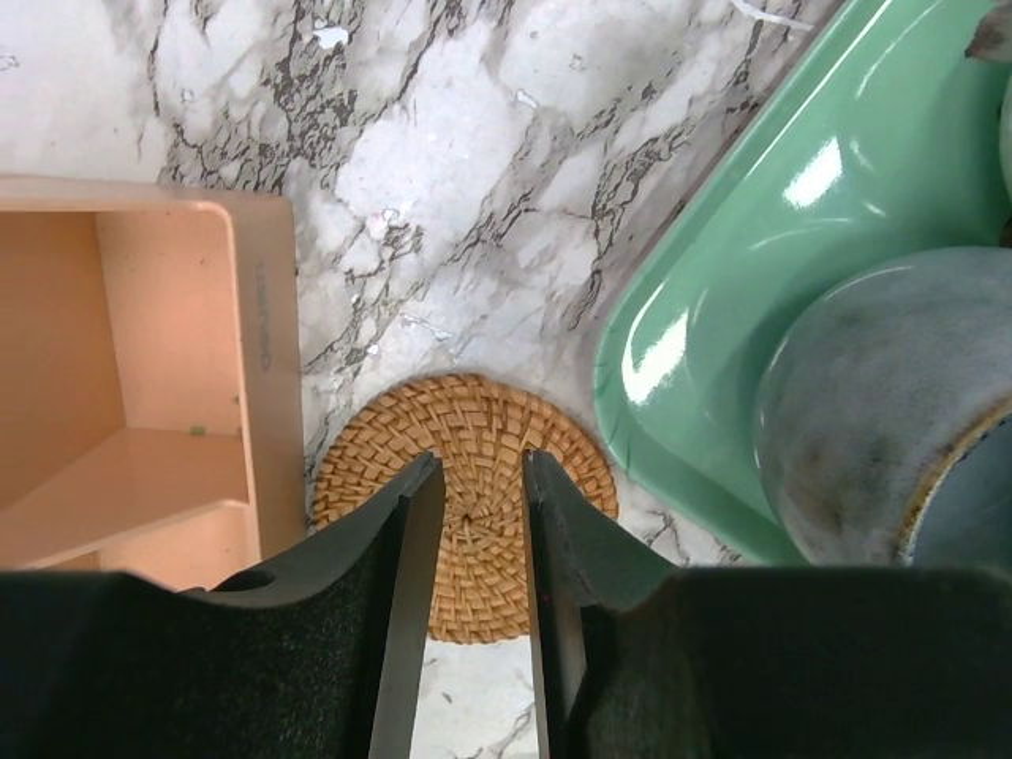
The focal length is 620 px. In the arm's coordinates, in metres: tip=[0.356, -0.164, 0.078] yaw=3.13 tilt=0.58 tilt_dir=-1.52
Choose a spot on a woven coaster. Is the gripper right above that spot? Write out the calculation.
Woven coaster: pixel (479, 422)
Where the gripper would land: (495, 394)
Offset right in the image ≈ -0.006 m
Offset up in the image ≈ -0.011 m
Image right, in the arm's axes = (cos(yaw), sin(yaw)) = (cos(3.13), sin(3.13)) = (-1.000, 0.012)
Image up, in the arm's axes = (-sin(yaw), cos(yaw)) = (-0.012, -1.000)
Move = offset right * image right + offset up * image up = -0.006 * (-1.000, 0.012) + (-0.011) * (-0.012, -1.000) = (0.006, 0.011) m
Target = tip + move = (0.356, -0.164) + (0.006, 0.011) = (0.362, -0.153) m
Distance to move = sqrt(0.006^2 + 0.011^2) = 0.013 m
Lined up (within 0.02 m)? 0.013 < 0.02, so yes
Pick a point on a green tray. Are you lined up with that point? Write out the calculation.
Green tray: pixel (865, 166)
Where the gripper would land: (495, 394)
Offset right in the image ≈ 0.108 m
Offset up in the image ≈ 0.070 m
Image right, in the arm's axes = (cos(yaw), sin(yaw)) = (cos(3.13), sin(3.13)) = (-1.000, 0.012)
Image up, in the arm's axes = (-sin(yaw), cos(yaw)) = (-0.012, -1.000)
Move = offset right * image right + offset up * image up = 0.108 * (-1.000, 0.012) + 0.070 * (-0.012, -1.000) = (-0.109, -0.069) m
Target = tip + move = (0.356, -0.164) + (-0.109, -0.069) = (0.247, -0.233) m
Distance to move = sqrt((-0.109)^2 + (-0.069)^2) = 0.129 m
Lined up (within 0.02 m)? 0.129 >= 0.02, so no
